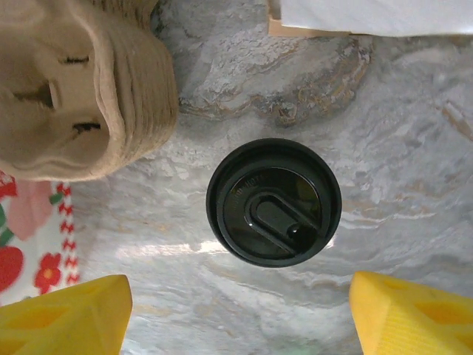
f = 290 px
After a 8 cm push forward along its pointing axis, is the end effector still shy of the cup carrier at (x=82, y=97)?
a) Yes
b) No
a) Yes
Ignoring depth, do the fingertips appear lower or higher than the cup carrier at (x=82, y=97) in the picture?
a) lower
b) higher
a) lower
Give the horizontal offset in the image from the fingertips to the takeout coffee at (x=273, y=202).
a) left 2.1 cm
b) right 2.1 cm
b) right 2.1 cm
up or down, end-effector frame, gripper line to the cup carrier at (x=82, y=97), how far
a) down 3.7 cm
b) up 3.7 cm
b) up 3.7 cm
